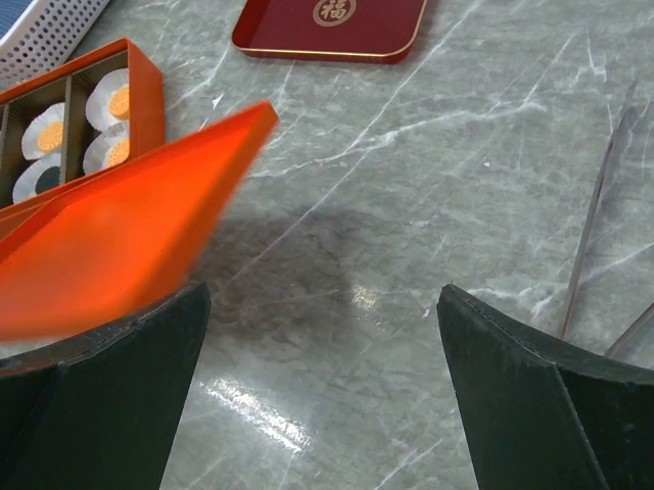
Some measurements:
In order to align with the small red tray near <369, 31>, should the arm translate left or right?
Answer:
Right
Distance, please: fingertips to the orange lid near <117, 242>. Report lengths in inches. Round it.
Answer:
~7 inches
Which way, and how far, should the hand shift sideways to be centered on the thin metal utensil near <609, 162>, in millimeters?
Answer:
244 millimeters right
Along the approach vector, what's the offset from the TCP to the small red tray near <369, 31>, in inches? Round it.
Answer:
~16 inches
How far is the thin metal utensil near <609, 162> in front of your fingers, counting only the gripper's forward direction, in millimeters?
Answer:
~197 millimeters
